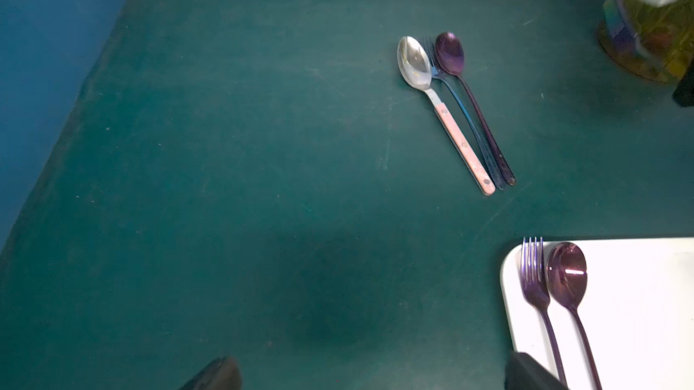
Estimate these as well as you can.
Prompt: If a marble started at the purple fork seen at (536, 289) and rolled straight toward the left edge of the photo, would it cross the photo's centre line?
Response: Yes.

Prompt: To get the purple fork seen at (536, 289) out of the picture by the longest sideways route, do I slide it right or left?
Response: Left.

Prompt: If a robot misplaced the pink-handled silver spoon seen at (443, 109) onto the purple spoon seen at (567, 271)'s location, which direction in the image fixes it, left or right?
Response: Left.

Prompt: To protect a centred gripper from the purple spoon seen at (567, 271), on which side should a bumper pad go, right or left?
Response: Right.

